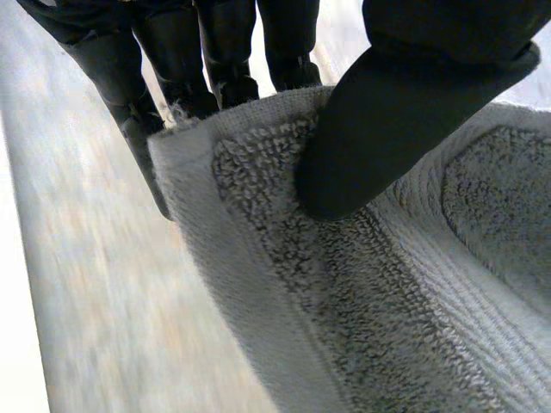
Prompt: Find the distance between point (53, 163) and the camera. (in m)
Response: 0.541 m.

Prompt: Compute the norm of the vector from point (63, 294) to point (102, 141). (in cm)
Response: 24.7 cm.

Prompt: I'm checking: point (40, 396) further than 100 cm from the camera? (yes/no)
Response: No.

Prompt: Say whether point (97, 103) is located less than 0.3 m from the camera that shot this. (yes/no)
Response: No.

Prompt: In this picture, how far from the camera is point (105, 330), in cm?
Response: 47.9 cm.

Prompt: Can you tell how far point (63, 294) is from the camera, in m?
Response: 0.491 m.

